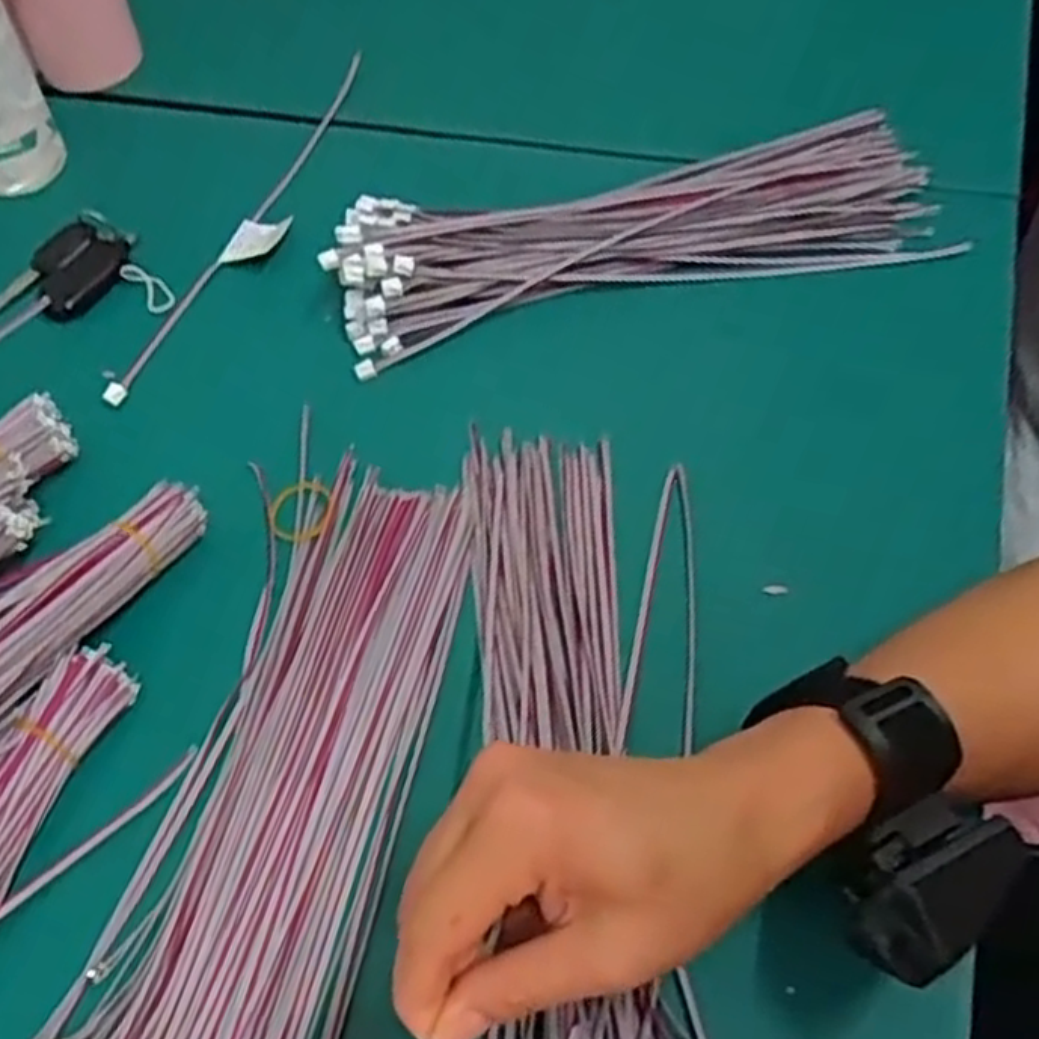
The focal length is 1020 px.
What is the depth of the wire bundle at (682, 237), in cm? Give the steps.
Opposite edges: (343, 298), (928, 171)
True span ~ 31.5 cm
Apparent span = sqrt((928 - 343)**2 + (298 - 171)**2) = 599 px
Depth = focal length * true span / apparent span = 1020 * 31.5 / 599 = 53.6 cm
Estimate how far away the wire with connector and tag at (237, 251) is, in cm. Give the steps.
Opposite edges: (362, 62), (105, 404)
True span ~ 24.2 cm
Apparent span = sqrt((362 - 105)**2 + (404 - 62)**2) = 428 px
Depth = focal length * true span / apparent span = 1020 * 24.2 / 428 = 57.7 cm
